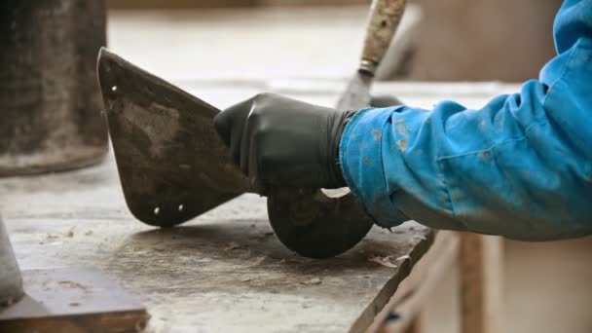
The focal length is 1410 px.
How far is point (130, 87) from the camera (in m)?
1.267
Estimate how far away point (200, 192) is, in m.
1.335
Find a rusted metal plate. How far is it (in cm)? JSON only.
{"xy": [164, 146], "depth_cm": 129.3}
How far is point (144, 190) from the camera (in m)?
1.325
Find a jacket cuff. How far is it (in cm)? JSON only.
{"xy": [369, 165], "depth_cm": 115.8}
